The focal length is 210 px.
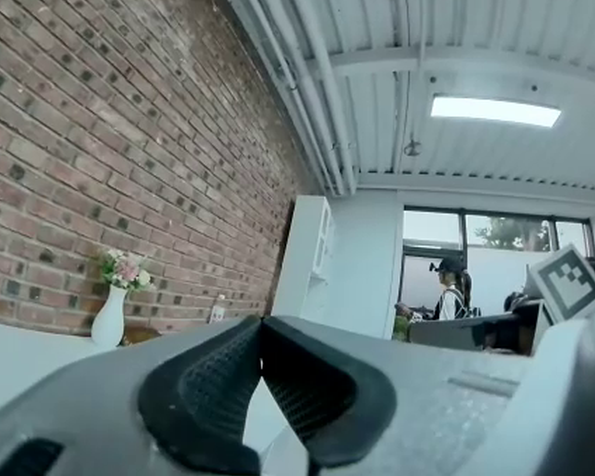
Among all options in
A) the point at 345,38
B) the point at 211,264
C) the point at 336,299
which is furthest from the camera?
the point at 336,299

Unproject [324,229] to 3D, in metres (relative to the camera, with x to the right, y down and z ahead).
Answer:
(0.249, -0.075, 1.927)

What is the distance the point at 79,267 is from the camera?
0.435 meters

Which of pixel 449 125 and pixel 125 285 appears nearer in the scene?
pixel 125 285

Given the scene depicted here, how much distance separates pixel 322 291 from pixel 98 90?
2.384 metres

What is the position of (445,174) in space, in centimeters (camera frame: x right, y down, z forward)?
(209.3, -81.5, 264.2)

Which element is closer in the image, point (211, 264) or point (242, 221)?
point (211, 264)

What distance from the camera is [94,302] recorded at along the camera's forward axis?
1.608 feet

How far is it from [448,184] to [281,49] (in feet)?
8.914

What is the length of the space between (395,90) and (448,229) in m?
2.108

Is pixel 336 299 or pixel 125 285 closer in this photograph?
pixel 125 285

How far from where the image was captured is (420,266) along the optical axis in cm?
286.9

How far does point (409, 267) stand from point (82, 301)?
10.932 ft

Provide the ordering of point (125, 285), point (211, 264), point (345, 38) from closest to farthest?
point (125, 285), point (211, 264), point (345, 38)

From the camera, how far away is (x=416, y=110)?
1771mm

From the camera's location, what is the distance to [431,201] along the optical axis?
9.204 feet

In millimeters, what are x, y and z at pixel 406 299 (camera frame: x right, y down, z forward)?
(1502, 861, 2815)

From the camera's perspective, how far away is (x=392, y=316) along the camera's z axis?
2.536m

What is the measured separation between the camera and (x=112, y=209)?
1.708 ft

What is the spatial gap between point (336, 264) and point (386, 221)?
3.018 ft

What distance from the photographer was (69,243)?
40.0 cm

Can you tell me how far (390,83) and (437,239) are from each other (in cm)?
218.8

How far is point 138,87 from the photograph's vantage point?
493mm
